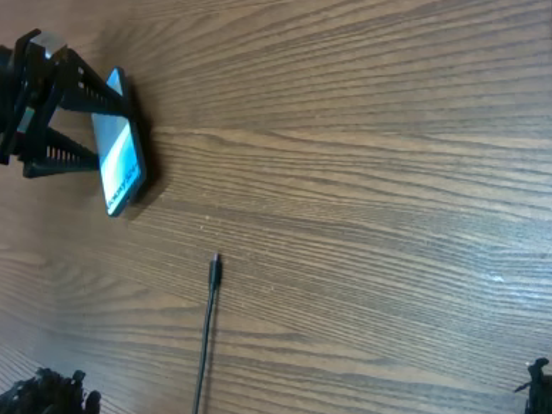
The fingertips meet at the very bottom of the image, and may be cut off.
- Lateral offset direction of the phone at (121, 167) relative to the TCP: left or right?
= left
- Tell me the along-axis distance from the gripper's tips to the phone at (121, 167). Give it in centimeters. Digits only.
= 36.3
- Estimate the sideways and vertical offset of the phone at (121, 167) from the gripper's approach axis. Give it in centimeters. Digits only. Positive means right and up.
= (-18.4, -6.2)
